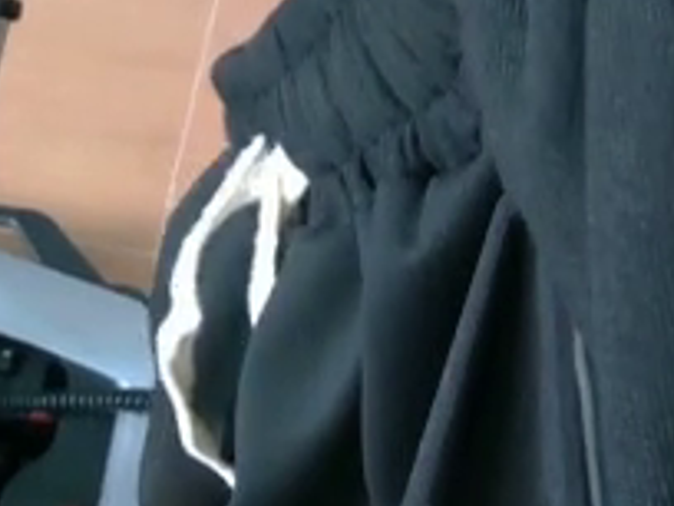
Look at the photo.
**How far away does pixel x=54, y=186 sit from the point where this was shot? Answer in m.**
approximately 1.32 metres

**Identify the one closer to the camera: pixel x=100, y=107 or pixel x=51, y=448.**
pixel x=51, y=448

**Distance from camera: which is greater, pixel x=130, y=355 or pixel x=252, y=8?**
pixel x=252, y=8

